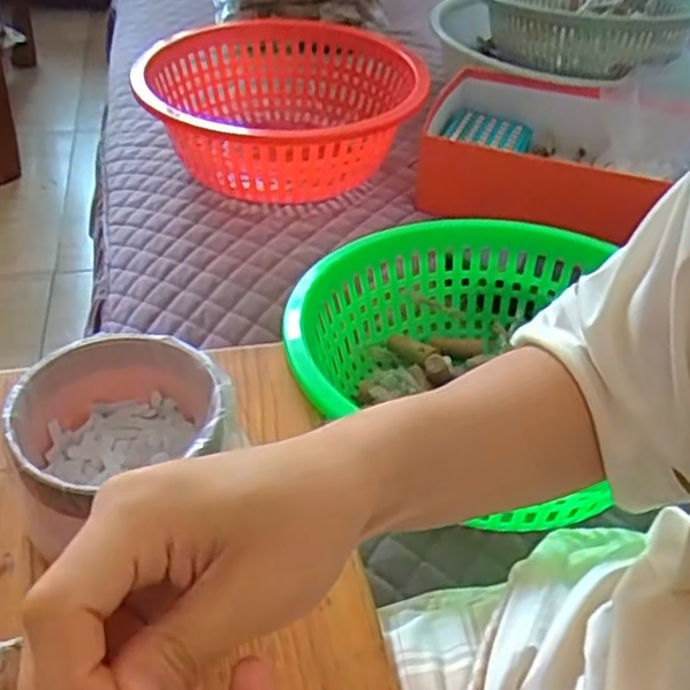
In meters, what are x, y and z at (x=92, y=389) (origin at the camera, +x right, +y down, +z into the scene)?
(-0.154, 0.027, 0.464)

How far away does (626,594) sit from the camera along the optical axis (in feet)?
1.281

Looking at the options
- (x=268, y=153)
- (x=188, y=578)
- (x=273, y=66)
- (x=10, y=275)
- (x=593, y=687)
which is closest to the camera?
(x=188, y=578)

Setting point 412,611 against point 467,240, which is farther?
point 467,240

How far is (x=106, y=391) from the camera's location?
1.542 ft

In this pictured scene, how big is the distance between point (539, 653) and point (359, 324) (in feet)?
1.165

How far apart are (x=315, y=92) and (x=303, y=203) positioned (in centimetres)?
21.9

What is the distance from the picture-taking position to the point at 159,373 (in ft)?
1.534

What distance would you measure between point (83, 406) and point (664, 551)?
34.3 cm

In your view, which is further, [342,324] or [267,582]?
[342,324]

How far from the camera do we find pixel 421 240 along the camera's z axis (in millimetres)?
701

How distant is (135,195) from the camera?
0.889 meters

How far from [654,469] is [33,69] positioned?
1.980 meters

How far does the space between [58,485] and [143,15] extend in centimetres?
114.4

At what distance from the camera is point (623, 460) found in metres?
0.348

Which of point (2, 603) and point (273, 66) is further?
point (273, 66)

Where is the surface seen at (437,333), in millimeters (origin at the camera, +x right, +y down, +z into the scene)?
(88, -11, 736)

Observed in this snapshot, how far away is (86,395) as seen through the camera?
46.5cm

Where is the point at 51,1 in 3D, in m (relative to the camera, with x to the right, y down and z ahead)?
(-0.841, -0.983, 2.169)

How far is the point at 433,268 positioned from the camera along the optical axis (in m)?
0.718

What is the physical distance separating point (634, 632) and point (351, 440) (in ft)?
0.683

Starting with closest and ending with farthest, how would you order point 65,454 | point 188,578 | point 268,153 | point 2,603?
point 188,578
point 2,603
point 65,454
point 268,153

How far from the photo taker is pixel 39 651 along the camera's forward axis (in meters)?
0.175
